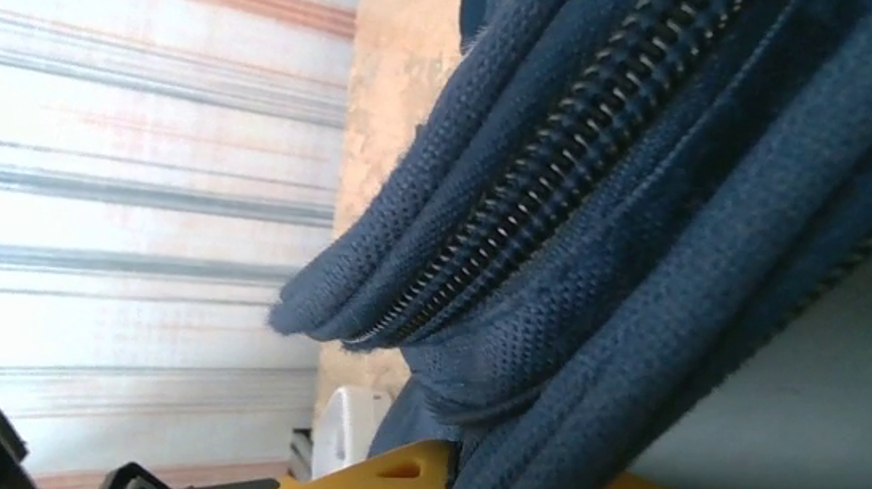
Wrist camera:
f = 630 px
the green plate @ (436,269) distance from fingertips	not in frame
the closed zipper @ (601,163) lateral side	right
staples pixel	not in view
